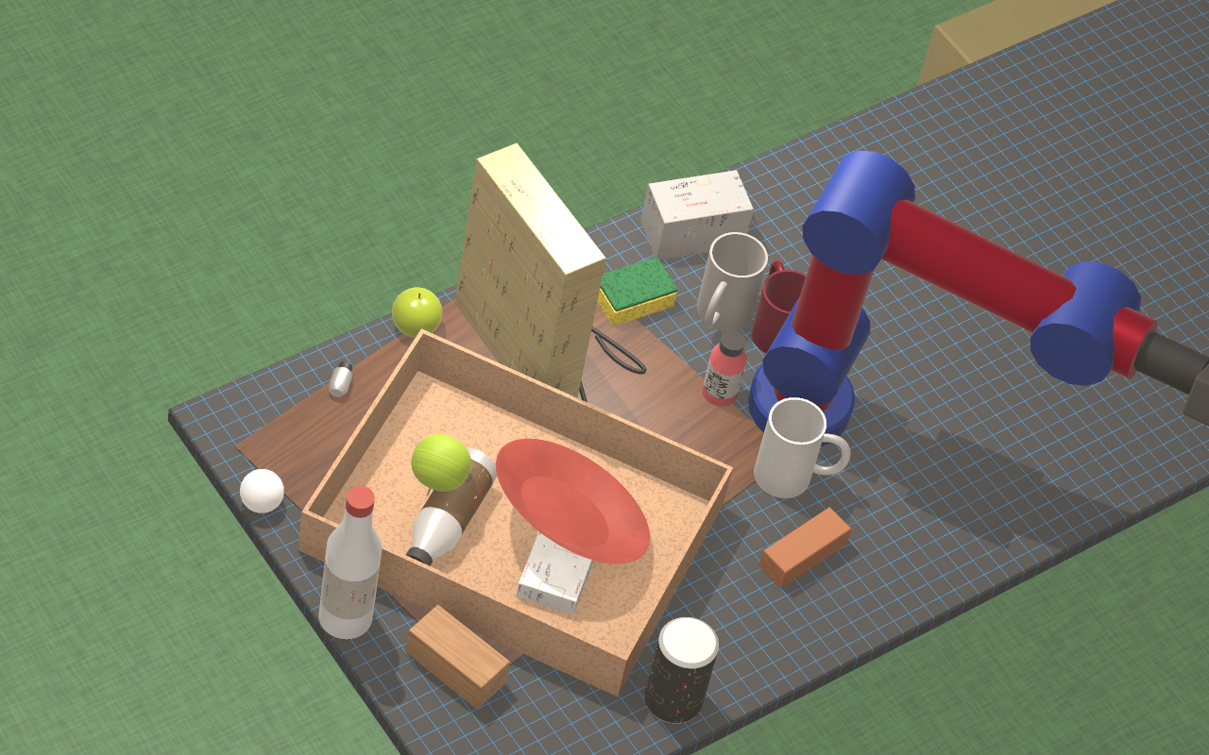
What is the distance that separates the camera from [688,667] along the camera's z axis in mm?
3692

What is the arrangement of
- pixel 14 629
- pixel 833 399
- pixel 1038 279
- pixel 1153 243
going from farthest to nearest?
pixel 14 629, pixel 1153 243, pixel 833 399, pixel 1038 279

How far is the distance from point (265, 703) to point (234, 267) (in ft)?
2.593

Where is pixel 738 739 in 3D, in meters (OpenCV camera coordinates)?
(0.191, 0.517, 4.874)

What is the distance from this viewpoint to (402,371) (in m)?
3.958

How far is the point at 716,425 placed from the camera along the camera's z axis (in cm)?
404.5

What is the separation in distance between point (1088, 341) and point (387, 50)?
2116mm

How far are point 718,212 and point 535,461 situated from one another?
433 millimetres

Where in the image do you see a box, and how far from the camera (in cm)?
(528, 272), 389.1 cm

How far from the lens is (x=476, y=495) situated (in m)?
3.881

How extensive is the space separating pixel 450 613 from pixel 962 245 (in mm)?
701

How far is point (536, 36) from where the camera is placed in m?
5.657

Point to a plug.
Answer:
[341, 379]

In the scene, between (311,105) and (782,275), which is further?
(311,105)

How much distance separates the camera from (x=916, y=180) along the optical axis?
170.31 inches

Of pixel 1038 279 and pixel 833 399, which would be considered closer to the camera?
pixel 1038 279

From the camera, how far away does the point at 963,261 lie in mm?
3755

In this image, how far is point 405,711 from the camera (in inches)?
147.67

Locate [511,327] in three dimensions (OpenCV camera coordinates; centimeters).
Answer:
(-10.9, -5.9, 398.8)
